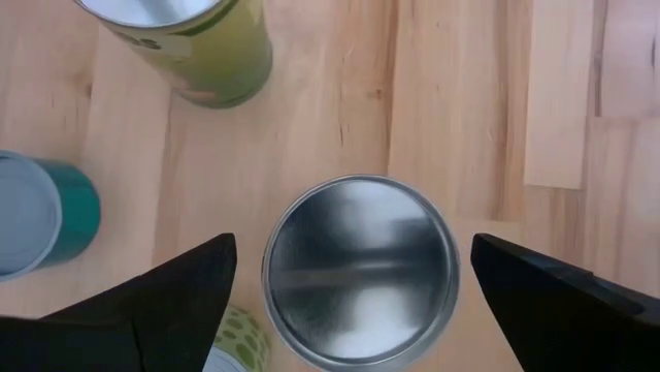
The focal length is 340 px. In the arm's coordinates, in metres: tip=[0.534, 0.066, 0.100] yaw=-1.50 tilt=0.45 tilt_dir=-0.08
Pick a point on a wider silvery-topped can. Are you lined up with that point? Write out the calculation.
Wider silvery-topped can: pixel (361, 267)
Spot straight below the gripper: (358, 244)
Gap right in the image ≈ 0.001 m
Gap up in the image ≈ -0.007 m
Image right, in the arm's axes = (cos(yaw), sin(yaw)) = (cos(-1.50), sin(-1.50)) = (0.071, -0.997)
Image up, in the arm's axes = (-sin(yaw), cos(yaw)) = (0.997, 0.071)
Move = gap right × image right + gap up × image up = 0.001 × (0.071, -0.997) + (-0.007) × (0.997, 0.071) = (-0.007, -0.001) m
New position = tip + move = (0.534, 0.066) + (-0.007, -0.001) = (0.527, 0.065) m
Length of the move = √((-0.007)² + (-0.001)²) = 0.007 m
Lined up (within 0.02 m)? 0.007 < 0.02, so yes
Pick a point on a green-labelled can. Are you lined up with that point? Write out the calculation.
Green-labelled can: pixel (48, 197)
Spot straight below the gripper: (358, 244)
Gap right in the image ≈ -0.148 m
Gap up in the image ≈ 0.019 m
Image right, in the arm's axes = (cos(yaw), sin(yaw)) = (cos(-1.50), sin(-1.50)) = (0.071, -0.997)
Image up, in the arm's axes = (-sin(yaw), cos(yaw)) = (0.997, 0.071)
Move = gap right × image right + gap up × image up = -0.148 × (0.071, -0.997) + 0.019 × (0.997, 0.071) = (0.008, 0.149) m
New position = tip + move = (0.534, 0.066) + (0.008, 0.149) = (0.542, 0.215) m
Length of the move = √(0.008² + 0.149²) = 0.149 m
Lined up (within 0.02 m)? 0.149 ≥ 0.02, so no
